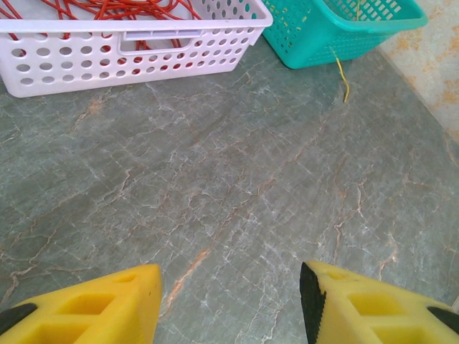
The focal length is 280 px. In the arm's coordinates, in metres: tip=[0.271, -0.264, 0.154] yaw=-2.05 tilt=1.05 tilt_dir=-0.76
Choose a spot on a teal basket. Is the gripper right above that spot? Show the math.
Teal basket: pixel (313, 32)
Spot straight below the gripper: (150, 309)
Error right in the image ≈ 0.138 m
Error up in the image ≈ 0.296 m
Image right, in the arm's axes = (cos(yaw), sin(yaw)) = (cos(-2.05), sin(-2.05)) = (-0.461, -0.887)
Image up, in the arm's axes = (-sin(yaw), cos(yaw)) = (0.887, -0.461)
Move = error right × image right + error up × image up = 0.138 × (-0.461, -0.887) + 0.296 × (0.887, -0.461) = (0.199, -0.259) m
Target = tip + move = (0.271, -0.264) + (0.199, -0.259) = (0.470, -0.523) m
Distance to move = √(0.199² + (-0.259)²) = 0.327 m
Lined up (within 0.02 m)? 0.327 ≥ 0.02, so no
